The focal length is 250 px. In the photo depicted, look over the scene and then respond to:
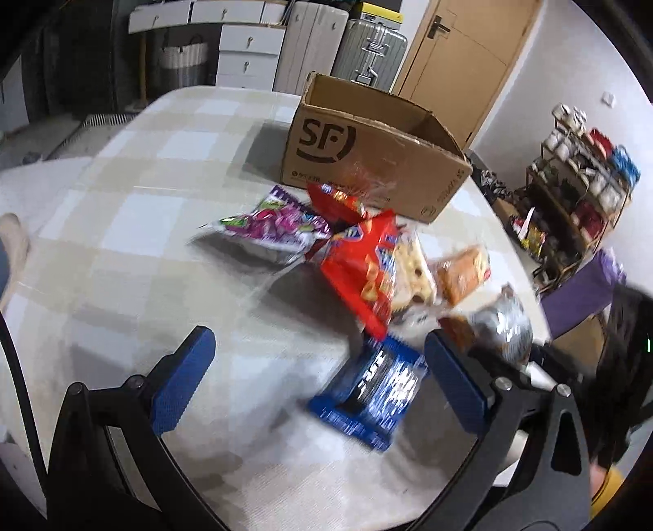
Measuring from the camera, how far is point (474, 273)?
0.766 ft

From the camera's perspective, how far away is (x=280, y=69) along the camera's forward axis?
1.102m

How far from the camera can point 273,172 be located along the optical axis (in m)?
0.294

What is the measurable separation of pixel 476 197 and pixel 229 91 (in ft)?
1.848

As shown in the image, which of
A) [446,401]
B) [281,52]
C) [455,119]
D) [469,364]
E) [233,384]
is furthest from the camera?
[455,119]

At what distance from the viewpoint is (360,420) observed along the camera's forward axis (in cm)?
13.9

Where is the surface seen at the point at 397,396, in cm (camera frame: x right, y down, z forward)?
(5.4, 9.6, 15.0)

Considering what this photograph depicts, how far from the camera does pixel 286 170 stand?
0.866ft

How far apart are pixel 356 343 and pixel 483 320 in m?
0.100

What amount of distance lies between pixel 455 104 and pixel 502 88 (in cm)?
57.9

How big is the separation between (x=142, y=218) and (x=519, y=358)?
0.358 m

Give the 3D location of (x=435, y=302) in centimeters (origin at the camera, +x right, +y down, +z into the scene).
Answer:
(9.9, 3.9, 19.8)

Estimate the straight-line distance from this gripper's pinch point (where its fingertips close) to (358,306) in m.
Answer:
0.039

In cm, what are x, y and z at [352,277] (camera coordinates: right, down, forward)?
(2.0, 1.2, 15.3)

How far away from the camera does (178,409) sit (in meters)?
0.068

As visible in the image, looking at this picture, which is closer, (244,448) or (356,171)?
(244,448)

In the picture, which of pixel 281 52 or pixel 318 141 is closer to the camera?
pixel 318 141

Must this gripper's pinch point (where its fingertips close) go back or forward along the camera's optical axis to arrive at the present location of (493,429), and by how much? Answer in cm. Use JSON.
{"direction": "back", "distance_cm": 8.6}

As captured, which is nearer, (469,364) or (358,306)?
(469,364)

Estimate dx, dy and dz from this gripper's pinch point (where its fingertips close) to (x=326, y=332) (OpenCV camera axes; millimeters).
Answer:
(6, 24, 61)

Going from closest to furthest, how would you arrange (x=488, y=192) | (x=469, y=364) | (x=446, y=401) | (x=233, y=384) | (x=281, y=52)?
(x=469, y=364)
(x=233, y=384)
(x=446, y=401)
(x=281, y=52)
(x=488, y=192)

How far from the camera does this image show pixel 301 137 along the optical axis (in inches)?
9.07

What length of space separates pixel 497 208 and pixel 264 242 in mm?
1531

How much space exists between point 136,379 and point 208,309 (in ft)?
0.386

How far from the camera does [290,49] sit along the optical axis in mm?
1001

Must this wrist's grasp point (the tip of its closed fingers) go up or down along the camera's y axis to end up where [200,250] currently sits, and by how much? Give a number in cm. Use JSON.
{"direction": "up", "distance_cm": 4.1}

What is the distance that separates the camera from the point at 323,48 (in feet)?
3.305
